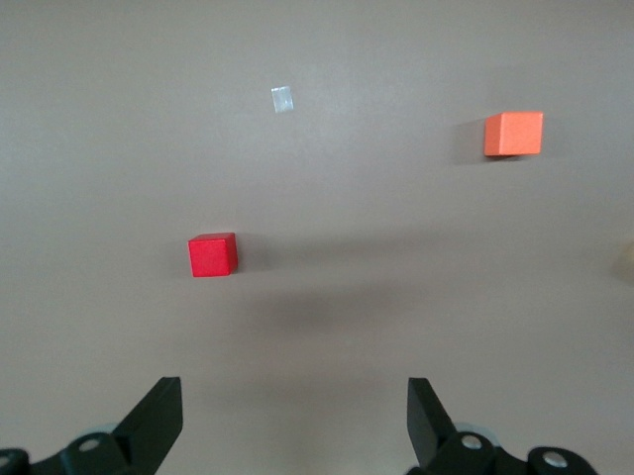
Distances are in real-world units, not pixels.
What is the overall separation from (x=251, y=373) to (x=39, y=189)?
38.8 cm

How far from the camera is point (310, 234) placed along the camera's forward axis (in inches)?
20.64

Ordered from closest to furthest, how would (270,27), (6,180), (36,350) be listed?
(270,27) < (6,180) < (36,350)

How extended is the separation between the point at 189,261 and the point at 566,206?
1.704 feet

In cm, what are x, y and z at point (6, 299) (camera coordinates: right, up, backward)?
(-45.0, -8.2, -54.6)

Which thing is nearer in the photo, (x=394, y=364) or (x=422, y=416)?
(x=422, y=416)

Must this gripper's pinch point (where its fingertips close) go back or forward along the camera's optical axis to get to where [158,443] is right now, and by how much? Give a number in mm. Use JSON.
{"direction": "back", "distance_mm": 34}

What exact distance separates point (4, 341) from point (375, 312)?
54.4 cm

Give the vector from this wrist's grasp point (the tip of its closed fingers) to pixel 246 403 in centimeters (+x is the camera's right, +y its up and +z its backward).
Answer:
(-10.1, -18.0, -41.0)

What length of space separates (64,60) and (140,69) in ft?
0.31

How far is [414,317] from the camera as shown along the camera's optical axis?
54.6 cm

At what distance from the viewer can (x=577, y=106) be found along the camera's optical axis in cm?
48.9

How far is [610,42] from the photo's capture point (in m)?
0.47

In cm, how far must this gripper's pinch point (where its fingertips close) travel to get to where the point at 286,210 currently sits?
37.1

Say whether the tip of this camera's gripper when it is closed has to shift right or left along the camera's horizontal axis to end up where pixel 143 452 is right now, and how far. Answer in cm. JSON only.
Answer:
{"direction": "left", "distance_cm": 4.5}

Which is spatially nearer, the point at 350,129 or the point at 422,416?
the point at 422,416

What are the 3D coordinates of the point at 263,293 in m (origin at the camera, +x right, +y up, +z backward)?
(-0.080, -0.073, -0.541)

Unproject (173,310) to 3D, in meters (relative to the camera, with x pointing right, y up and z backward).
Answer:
(-0.209, -0.098, -0.547)

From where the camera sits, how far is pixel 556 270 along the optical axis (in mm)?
532

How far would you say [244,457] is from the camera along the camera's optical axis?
1.945ft

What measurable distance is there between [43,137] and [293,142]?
0.33 metres

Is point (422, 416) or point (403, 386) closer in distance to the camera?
point (422, 416)

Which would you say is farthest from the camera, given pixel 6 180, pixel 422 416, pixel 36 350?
pixel 36 350

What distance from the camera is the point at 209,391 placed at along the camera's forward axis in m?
0.57

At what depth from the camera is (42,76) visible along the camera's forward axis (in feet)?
1.60

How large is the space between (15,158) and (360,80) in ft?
1.53

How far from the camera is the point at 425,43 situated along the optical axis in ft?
1.56
